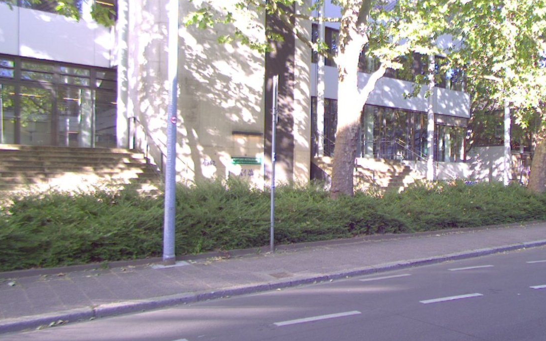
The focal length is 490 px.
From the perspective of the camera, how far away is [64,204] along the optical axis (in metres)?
8.89

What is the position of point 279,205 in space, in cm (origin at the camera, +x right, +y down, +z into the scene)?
(16, 72, 1036)

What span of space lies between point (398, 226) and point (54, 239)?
720 centimetres

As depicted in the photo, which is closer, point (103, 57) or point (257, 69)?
point (257, 69)

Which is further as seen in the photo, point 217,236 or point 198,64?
point 198,64

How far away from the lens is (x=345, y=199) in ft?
36.5

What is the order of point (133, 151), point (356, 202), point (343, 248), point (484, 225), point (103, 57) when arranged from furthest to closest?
point (103, 57), point (133, 151), point (484, 225), point (356, 202), point (343, 248)

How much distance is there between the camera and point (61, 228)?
26.4ft

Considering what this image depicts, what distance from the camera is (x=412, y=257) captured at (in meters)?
8.93

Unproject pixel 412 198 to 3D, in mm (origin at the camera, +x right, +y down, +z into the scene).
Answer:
(3771, 727, 12931)

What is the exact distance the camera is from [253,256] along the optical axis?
8.78 metres

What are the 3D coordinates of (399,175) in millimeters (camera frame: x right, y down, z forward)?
(5659, 201, 21462)

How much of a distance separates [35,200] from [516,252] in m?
9.11

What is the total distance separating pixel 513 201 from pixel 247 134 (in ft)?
31.2

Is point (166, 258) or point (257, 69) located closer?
point (166, 258)

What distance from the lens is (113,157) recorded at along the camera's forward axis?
16.1m

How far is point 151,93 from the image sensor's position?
1725 cm

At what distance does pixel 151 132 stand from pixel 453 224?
1028 centimetres

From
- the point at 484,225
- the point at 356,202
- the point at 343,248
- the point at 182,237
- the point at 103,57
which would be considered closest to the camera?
the point at 182,237

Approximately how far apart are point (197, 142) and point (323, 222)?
818 centimetres

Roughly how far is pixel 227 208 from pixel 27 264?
11.4 ft

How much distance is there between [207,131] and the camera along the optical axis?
1758 cm

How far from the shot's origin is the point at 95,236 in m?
8.01
